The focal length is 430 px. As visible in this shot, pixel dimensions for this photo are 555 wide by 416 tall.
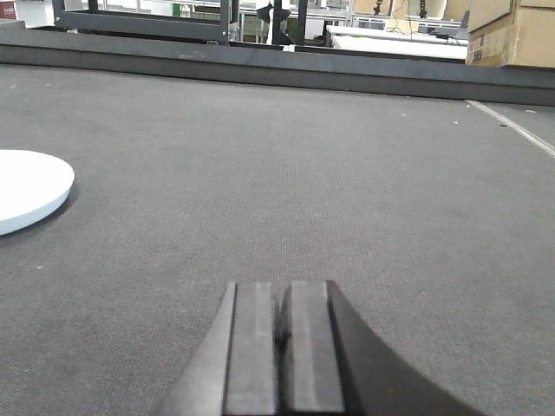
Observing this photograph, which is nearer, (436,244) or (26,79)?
(436,244)

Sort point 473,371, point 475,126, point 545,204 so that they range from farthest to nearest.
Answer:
1. point 475,126
2. point 545,204
3. point 473,371

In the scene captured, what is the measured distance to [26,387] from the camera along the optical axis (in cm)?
26.7

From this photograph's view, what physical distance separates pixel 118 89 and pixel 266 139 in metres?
0.40

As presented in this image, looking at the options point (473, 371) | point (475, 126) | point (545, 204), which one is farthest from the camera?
point (475, 126)

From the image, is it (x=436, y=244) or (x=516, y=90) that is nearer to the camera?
(x=436, y=244)

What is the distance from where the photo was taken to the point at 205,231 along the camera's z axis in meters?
0.40

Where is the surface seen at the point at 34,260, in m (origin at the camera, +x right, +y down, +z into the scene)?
(-0.190, 0.052, 0.338)

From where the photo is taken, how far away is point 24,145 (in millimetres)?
569

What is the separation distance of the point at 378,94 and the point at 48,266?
2.781 feet

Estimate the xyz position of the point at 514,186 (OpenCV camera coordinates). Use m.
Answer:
(0.303, -0.009, 0.551)

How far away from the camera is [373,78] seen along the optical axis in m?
1.04

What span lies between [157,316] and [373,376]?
249 millimetres

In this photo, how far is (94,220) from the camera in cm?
40.0

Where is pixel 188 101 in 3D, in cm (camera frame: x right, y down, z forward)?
(-16.8, -17.5, 81.6)

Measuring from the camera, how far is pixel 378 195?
0.50 meters

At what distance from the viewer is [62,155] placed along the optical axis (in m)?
0.55

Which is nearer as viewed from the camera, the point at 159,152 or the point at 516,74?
the point at 159,152

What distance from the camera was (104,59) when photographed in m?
1.04

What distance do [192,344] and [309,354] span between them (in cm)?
24.3

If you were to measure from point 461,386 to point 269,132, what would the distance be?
0.48 metres

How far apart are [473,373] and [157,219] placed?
0.29 metres

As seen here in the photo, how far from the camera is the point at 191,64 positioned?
103.3 cm
